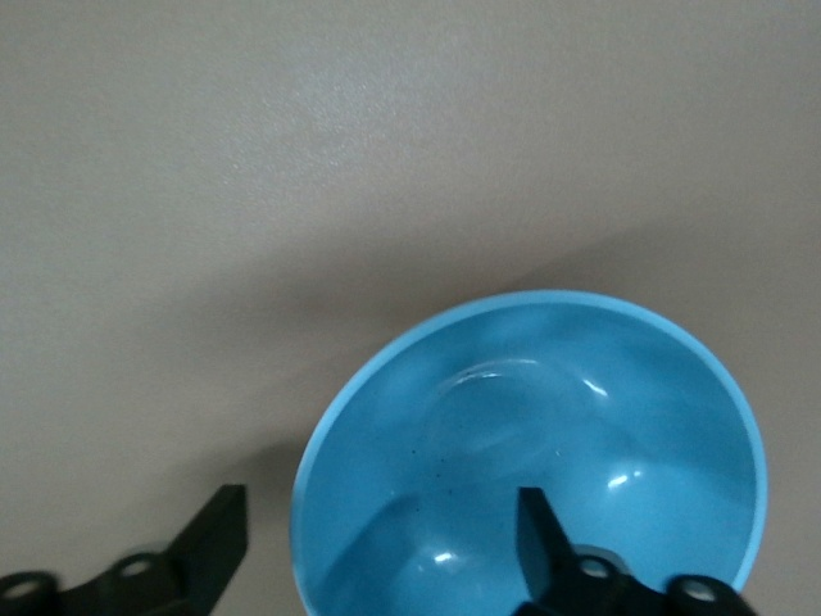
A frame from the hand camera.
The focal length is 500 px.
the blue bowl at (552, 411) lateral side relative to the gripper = right
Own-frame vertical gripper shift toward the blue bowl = up
